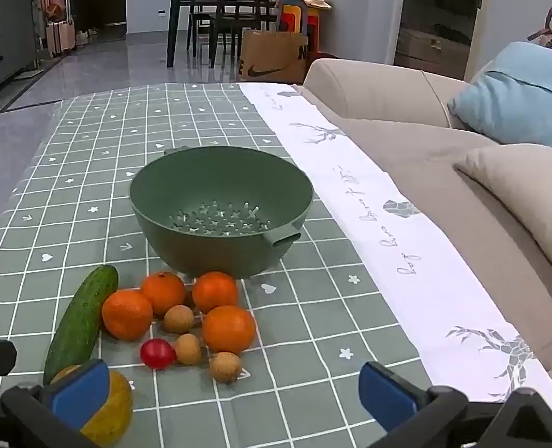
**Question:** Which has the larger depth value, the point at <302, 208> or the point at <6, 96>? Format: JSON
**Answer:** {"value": "point at <6, 96>"}

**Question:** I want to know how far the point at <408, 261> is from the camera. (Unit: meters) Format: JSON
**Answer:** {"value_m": 0.465}

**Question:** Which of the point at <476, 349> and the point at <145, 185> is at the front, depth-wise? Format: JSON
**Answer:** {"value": "point at <476, 349>"}

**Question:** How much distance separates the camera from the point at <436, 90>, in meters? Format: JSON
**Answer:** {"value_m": 1.059}

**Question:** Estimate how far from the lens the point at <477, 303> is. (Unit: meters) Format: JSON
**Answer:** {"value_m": 0.416}

